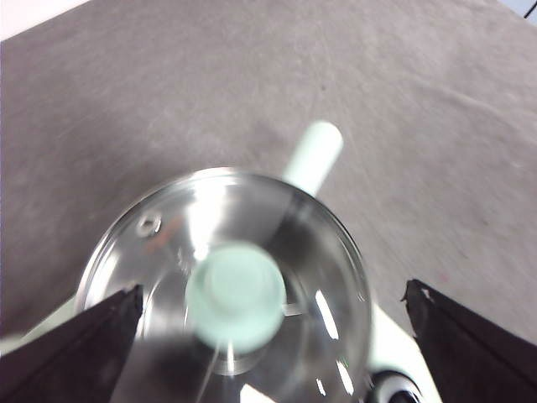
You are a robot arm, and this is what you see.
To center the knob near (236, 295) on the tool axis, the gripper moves 18 mm left and 27 mm down.
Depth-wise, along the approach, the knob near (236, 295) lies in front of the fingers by 38 mm.
